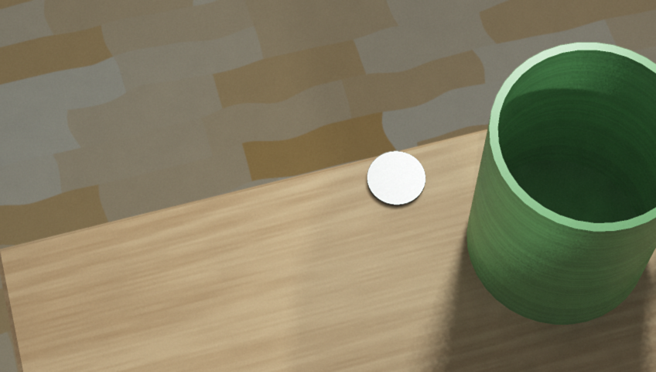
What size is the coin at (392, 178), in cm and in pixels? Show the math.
Actual size ~ 2.4 cm
Endpoints: (367, 178), (425, 178)
Size in pixels = 425 - 367 = 58 px
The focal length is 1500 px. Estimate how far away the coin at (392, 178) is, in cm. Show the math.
Distance = focal length * actual size / size in pixels = 1500 * 2.4 / 58 = 62.1 cm
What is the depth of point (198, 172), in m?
1.598
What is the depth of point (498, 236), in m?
0.553
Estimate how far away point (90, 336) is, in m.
0.594
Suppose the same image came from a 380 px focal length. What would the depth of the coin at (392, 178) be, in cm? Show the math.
Distance = focal length * actual size / size in pixels = 380 * 2.4 / 58 = 15.7 cm
